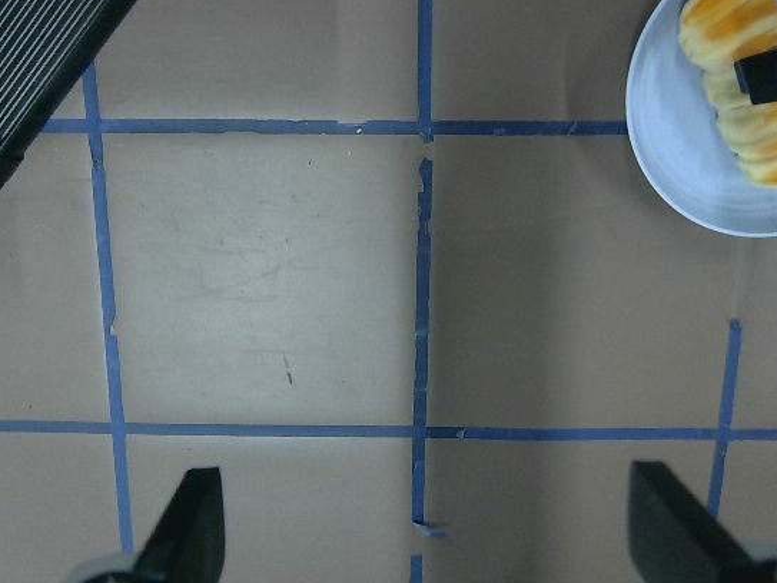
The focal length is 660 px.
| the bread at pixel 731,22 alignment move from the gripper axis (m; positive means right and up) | (0.21, 0.17) |
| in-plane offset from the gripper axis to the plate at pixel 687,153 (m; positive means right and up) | (0.21, 0.08) |
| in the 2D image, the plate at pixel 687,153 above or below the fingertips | above |
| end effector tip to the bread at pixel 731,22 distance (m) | 0.39 |
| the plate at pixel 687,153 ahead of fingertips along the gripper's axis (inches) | 13 |
